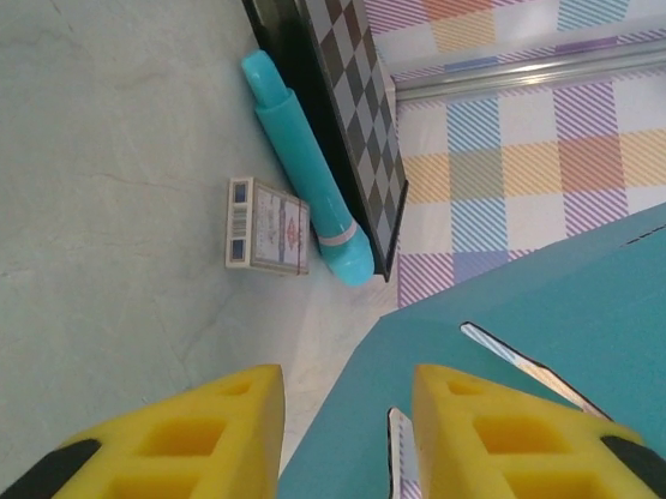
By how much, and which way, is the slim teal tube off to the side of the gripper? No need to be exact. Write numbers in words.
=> thirty-two millimetres to the left
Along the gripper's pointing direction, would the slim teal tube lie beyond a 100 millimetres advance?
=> yes
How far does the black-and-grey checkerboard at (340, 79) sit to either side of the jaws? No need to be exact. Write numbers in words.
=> four millimetres to the left
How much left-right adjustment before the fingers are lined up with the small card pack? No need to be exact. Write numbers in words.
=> fifty-two millimetres to the left
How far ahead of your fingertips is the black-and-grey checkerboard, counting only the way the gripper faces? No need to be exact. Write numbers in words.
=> three hundred fifty-two millimetres
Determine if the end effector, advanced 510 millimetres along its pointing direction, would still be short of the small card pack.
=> no
